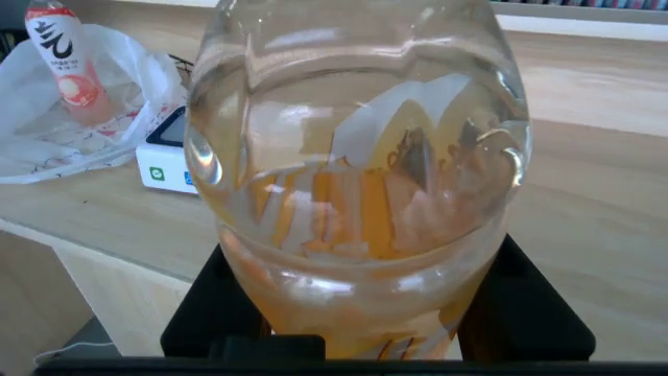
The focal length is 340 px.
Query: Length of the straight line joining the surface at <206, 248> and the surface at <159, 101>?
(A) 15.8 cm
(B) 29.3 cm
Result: B
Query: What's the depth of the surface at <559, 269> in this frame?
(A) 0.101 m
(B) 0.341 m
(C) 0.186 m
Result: B
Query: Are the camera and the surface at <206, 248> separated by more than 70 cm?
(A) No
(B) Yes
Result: A
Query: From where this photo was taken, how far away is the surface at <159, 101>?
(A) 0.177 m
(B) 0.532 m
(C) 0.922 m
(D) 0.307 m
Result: B
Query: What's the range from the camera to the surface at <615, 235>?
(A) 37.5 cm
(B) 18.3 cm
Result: A
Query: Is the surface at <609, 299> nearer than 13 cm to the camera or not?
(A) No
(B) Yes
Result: A
